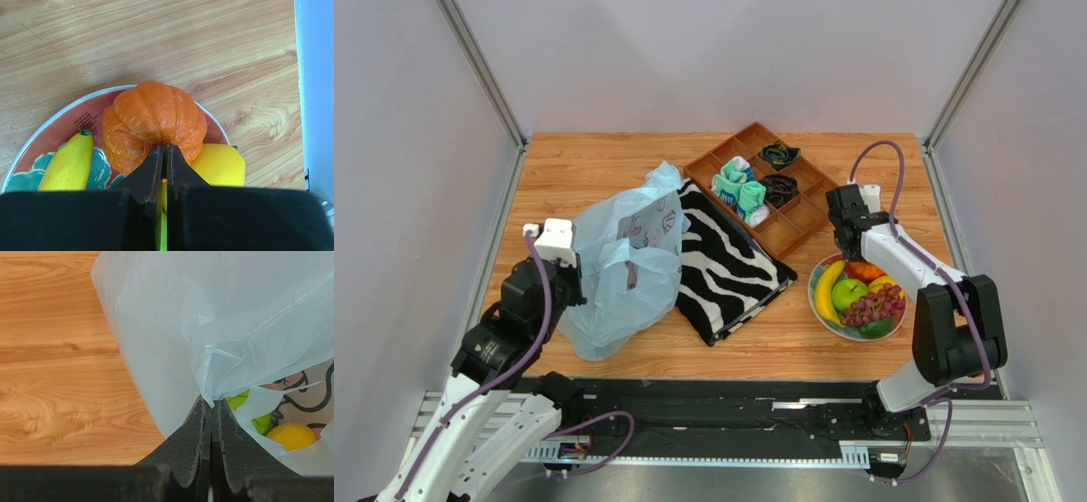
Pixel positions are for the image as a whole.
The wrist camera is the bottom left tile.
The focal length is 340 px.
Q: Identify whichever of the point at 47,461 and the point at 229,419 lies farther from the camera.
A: Seen from the camera, of the point at 47,461 and the point at 229,419 the further one is the point at 47,461.
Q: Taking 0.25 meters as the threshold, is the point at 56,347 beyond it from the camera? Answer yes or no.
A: Yes.
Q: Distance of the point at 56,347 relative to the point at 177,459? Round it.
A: Between the point at 177,459 and the point at 56,347, the distance is 0.38 meters.
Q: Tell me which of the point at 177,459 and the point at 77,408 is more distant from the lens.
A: When the point at 177,459 and the point at 77,408 are compared by camera distance, the farther is the point at 77,408.
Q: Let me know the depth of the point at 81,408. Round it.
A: The camera depth at the point at 81,408 is 0.41 meters.
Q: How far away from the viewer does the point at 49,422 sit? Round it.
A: In camera coordinates, the point at 49,422 has a depth of 0.41 meters.
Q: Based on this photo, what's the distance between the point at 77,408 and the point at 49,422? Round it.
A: The 3D distance between the point at 77,408 and the point at 49,422 comes to 0.03 meters.
